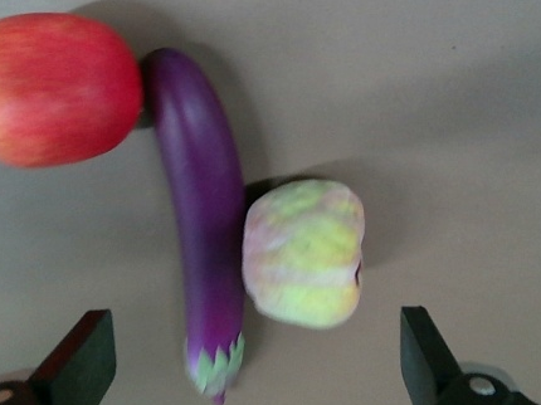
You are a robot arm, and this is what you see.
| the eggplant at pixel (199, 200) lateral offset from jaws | left 1.4 inches |
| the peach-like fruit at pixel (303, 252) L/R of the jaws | right |
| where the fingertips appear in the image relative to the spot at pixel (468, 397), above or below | above |
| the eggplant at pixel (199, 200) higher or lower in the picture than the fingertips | higher |
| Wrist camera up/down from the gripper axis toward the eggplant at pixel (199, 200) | up |
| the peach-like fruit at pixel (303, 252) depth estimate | 9.4 inches |
